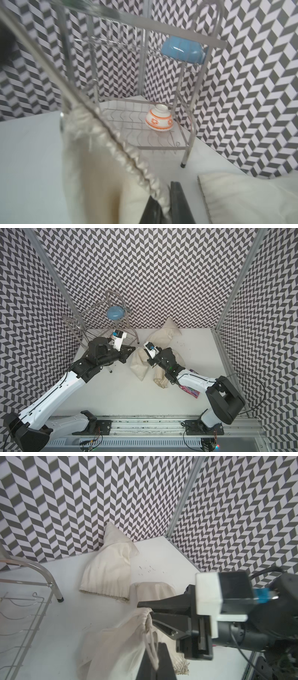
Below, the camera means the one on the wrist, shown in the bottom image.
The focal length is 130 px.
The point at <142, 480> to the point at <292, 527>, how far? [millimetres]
583 millimetres
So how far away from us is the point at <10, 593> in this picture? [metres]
0.350 metres
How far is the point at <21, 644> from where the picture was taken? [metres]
0.289 metres
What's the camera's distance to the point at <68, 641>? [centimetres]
32.2 centimetres
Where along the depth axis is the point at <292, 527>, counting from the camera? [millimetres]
481 millimetres
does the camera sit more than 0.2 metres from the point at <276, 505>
Yes
